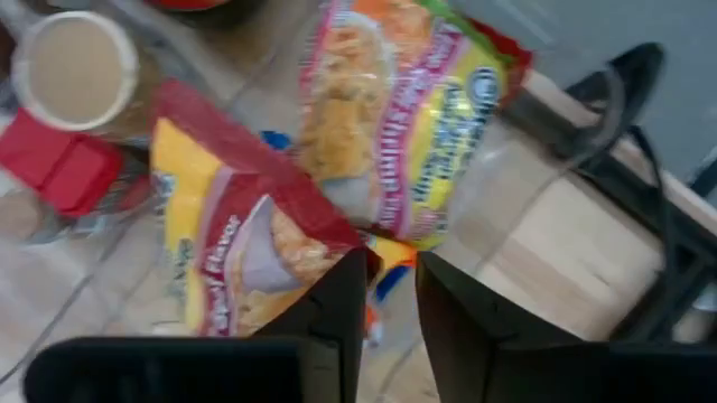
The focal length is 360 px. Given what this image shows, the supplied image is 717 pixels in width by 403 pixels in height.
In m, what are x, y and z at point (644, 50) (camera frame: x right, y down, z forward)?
(0.197, -0.105, 0.249)

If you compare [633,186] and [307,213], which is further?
[633,186]

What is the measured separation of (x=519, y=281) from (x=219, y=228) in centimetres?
23.4

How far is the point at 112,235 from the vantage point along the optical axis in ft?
0.967

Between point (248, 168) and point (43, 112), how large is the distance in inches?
4.87

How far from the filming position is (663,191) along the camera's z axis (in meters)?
0.265

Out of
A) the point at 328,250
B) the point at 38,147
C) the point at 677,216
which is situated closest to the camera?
the point at 328,250

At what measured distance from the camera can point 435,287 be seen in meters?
0.086

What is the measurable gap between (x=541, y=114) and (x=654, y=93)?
3.90 inches

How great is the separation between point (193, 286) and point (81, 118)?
0.351 ft

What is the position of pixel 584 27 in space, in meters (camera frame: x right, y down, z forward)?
(0.176, -0.138, 0.283)

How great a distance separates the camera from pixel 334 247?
0.136m

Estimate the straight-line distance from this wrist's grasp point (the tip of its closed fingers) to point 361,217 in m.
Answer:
0.073

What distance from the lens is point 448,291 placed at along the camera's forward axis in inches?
3.03

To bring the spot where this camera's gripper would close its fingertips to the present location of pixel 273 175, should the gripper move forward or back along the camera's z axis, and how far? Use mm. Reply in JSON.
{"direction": "forward", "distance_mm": 30}

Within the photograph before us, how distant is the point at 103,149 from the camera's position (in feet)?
0.688

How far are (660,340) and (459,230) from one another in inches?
6.48

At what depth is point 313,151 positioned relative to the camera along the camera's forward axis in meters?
0.178

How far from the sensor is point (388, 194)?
0.601 ft

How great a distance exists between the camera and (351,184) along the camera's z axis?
7.00 inches

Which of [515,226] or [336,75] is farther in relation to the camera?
[515,226]

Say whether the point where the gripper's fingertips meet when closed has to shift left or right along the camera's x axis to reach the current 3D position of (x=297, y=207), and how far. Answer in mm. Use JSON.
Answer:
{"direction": "left", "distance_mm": 34}

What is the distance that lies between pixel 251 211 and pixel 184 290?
4.8 centimetres

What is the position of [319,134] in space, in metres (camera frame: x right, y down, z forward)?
(-0.019, -0.033, 0.177)

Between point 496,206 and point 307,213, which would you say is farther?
point 496,206

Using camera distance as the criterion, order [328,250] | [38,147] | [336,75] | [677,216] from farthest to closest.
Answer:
[677,216] → [38,147] → [336,75] → [328,250]

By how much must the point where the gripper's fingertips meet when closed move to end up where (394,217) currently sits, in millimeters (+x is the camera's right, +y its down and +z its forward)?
(8, -11, 77)
